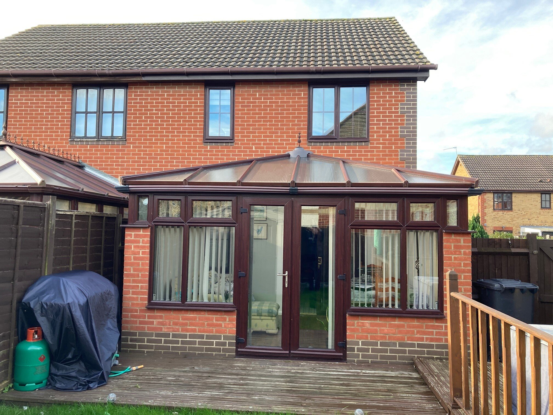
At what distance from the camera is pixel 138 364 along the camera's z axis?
16.4 feet

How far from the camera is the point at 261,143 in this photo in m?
8.18

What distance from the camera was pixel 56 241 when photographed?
4.95 meters

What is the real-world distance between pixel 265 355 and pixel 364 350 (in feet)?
4.84

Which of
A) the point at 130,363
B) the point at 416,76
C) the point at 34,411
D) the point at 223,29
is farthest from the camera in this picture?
the point at 223,29

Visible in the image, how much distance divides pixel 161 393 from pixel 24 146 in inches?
239

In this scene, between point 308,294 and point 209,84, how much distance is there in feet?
18.3

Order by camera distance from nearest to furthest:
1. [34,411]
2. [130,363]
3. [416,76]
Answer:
1. [34,411]
2. [130,363]
3. [416,76]

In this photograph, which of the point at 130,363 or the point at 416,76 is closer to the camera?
the point at 130,363

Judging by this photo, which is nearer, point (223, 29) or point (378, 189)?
point (378, 189)

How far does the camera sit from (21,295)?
4375 millimetres

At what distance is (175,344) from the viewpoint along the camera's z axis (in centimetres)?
545

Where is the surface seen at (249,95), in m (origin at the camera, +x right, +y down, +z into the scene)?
(-0.63, -2.61, 8.28)

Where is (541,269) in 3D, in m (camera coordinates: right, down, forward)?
(4.77, 1.11, 6.38)

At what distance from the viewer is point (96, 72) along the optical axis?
823 cm

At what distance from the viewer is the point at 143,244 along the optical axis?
18.1ft

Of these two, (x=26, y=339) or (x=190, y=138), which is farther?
(x=190, y=138)

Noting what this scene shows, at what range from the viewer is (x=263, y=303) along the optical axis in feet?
17.7

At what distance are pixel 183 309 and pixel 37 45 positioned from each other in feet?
31.4

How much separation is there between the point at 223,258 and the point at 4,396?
3.05 m

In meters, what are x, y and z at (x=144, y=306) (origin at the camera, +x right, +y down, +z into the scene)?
(-2.05, 1.54, 5.50)

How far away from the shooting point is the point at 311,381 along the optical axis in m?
4.54

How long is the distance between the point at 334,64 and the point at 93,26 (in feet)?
28.8
